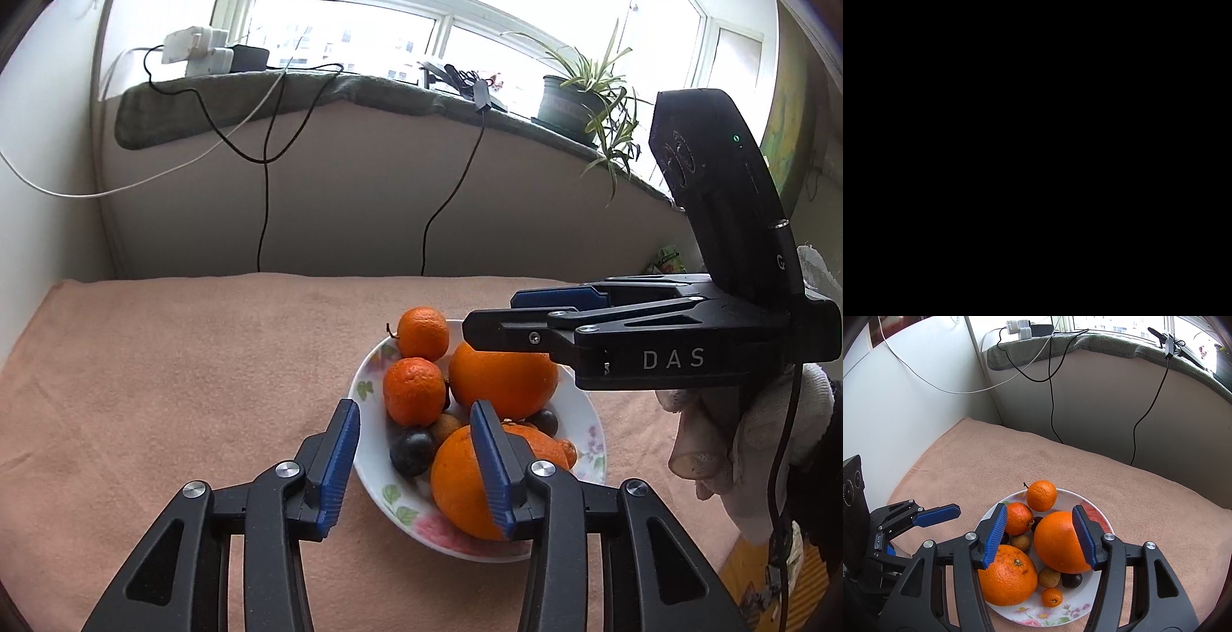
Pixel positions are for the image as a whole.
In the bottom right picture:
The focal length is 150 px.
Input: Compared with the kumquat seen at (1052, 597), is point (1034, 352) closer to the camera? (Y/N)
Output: N
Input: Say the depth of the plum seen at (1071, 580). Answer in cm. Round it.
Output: 12
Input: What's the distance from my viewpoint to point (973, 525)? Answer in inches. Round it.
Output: 8
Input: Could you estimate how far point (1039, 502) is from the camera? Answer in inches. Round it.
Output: 6
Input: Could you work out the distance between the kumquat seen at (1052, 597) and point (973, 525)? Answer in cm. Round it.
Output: 16
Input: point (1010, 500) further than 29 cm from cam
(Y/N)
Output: N
